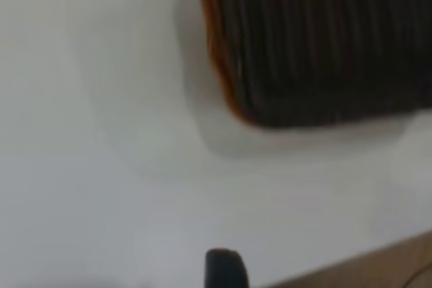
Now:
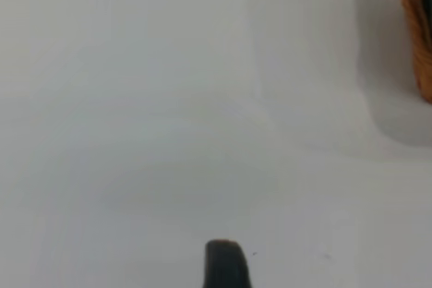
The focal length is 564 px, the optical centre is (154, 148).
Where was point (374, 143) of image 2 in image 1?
[204, 163]
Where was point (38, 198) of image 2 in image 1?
out of view
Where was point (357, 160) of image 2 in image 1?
[193, 183]
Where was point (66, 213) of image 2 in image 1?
out of view
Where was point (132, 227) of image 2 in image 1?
out of view
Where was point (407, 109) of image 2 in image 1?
[226, 124]
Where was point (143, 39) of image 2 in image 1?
out of view
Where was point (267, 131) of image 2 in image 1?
[114, 173]
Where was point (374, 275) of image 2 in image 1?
hidden
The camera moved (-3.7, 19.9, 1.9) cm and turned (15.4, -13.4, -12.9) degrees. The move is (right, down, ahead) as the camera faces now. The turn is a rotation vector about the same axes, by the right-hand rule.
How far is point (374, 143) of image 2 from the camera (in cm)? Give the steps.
Match in image 1: (204, 163)
Lens distortion: small
Corrected for the turn = (204, 163) rotated by (-15.4, 13.4, 12.9) degrees = (324, 352)
Disparity in y = 352 − 143 = 209 px
Pixels from centre = 352 − 148 = 204 px
Depth = (focal length × move down − pixels from centre × move ahead) / disparity = (564 × 19.9 − 204 × 1.9) / 209 = (11223.6 − 387.6) / 209 = 10836 / 209 = 51.8 cm
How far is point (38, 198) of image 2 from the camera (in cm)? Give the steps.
Match in image 1: out of view, so can't triangulate
Depth by eye ≈ 51.5 cm
